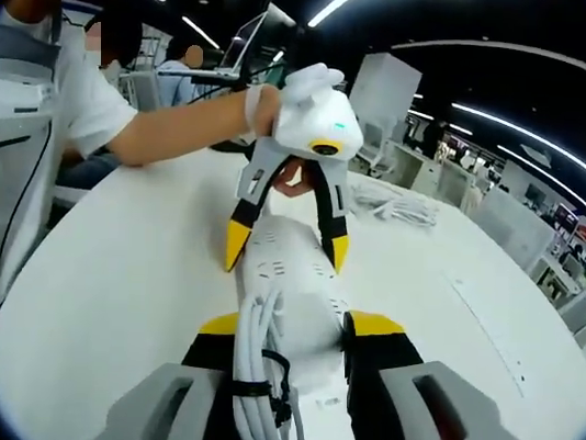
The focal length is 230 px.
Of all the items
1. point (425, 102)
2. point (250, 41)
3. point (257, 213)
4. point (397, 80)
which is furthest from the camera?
point (425, 102)

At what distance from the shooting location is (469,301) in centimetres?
28.3

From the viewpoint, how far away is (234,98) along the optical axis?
0.271m

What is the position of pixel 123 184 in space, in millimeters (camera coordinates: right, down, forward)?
(-257, -51, 279)

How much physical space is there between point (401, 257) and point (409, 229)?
0.458 ft

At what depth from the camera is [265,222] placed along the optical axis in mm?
263

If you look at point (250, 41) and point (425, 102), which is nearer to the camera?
point (250, 41)

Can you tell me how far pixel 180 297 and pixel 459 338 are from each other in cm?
31.8

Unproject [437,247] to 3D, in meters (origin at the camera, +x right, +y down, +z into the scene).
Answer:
(0.306, 0.060, 0.424)

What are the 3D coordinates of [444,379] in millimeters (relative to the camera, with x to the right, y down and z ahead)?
(44, 48, 45)

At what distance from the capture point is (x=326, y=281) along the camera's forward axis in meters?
0.201

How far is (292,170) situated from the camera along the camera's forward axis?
10.62 inches

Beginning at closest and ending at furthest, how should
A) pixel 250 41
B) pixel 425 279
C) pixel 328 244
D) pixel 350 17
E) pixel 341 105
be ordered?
pixel 341 105
pixel 328 244
pixel 425 279
pixel 250 41
pixel 350 17

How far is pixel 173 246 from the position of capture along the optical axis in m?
0.223

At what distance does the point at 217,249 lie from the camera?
0.242m

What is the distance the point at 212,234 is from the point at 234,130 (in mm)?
139

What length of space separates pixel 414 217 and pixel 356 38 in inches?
203.64

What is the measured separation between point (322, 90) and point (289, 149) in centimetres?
6.2

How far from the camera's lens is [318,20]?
3.257m

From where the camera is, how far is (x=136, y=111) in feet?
0.965

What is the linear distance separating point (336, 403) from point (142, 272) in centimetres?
19.8

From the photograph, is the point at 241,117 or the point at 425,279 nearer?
the point at 241,117

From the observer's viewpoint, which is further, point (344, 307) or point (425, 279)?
point (425, 279)
